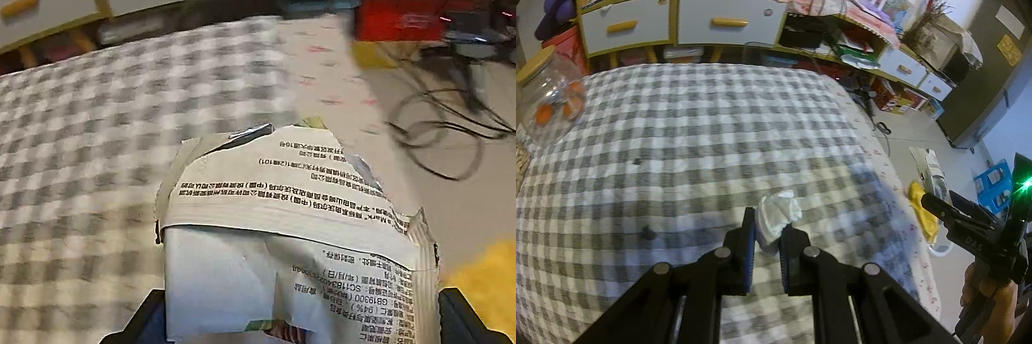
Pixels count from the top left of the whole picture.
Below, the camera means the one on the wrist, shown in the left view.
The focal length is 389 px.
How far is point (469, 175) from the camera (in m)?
0.63
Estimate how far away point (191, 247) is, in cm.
10.4
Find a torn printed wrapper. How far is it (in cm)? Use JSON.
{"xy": [298, 247], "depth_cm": 10.2}
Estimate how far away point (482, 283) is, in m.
0.19
